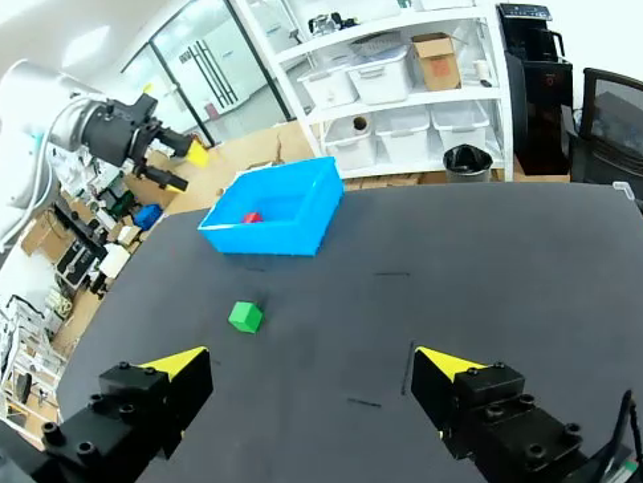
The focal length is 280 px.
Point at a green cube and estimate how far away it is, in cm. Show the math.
Location: (247, 317)
Edges: (231, 309), (261, 324)
Span in the image = sqrt((261 - 231)^2 + (324 - 309)^2) = 34 px
Actual span ≈ 4.5 cm
Distance from the camera = focal length * actual span / span in the image = 280 * 4.5 / 34 = 37.1 cm
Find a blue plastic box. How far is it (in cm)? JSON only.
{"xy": [271, 234], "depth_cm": 40.7}
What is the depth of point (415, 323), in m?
0.285
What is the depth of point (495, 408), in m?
0.059
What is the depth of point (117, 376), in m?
0.061
